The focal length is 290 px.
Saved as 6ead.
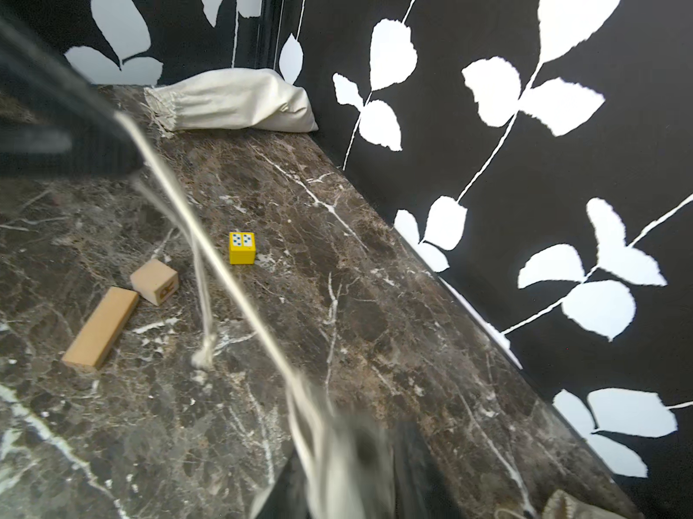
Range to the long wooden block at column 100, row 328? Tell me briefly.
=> Looks like 282mm.
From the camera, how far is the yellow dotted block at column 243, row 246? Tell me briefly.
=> Close to 372mm.
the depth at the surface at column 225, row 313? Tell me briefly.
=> Maybe 343mm.
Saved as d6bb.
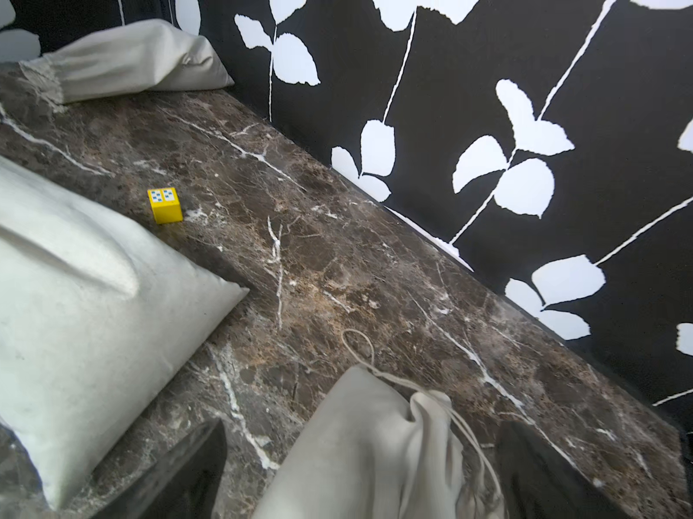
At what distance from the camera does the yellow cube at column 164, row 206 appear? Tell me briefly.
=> 360mm from the camera.
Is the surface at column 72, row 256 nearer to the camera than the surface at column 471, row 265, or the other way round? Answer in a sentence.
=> The nearer one is the surface at column 72, row 256.
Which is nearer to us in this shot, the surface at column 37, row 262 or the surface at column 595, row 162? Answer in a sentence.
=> The nearer one is the surface at column 37, row 262.
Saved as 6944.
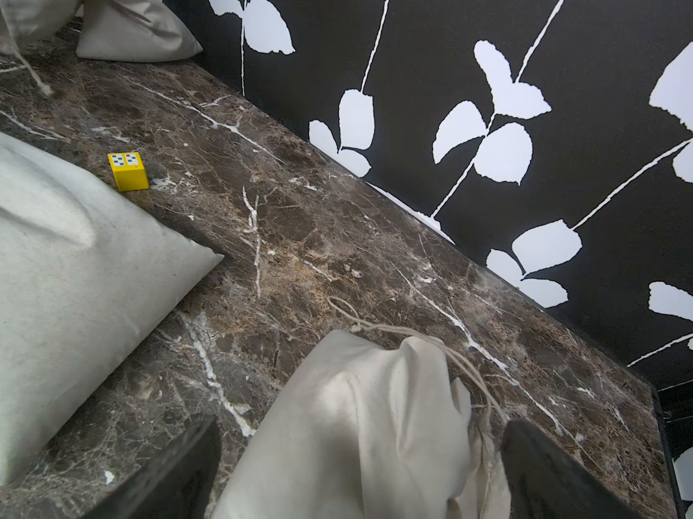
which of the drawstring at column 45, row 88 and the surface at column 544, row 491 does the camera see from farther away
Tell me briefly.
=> the drawstring at column 45, row 88
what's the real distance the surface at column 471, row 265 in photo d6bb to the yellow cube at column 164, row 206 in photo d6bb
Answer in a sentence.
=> That's roughly 476mm.
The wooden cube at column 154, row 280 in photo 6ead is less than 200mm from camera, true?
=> No.
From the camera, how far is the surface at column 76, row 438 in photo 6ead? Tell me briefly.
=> 241mm or so.
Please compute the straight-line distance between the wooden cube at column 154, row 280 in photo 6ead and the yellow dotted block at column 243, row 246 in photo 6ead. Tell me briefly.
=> Roughly 100mm.
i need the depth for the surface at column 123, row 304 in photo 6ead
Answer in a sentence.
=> The camera is 300mm from the surface at column 123, row 304 in photo 6ead.
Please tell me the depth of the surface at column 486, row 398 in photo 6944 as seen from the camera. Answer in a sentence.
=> It's roughly 326mm from the lens.
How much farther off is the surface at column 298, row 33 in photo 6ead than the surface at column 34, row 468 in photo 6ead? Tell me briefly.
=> Estimated 383mm.
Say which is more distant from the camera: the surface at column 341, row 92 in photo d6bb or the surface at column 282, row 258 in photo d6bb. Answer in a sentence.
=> The surface at column 341, row 92 in photo d6bb sits farther back.
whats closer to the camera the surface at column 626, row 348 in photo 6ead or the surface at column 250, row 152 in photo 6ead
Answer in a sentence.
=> The surface at column 626, row 348 in photo 6ead is closer.
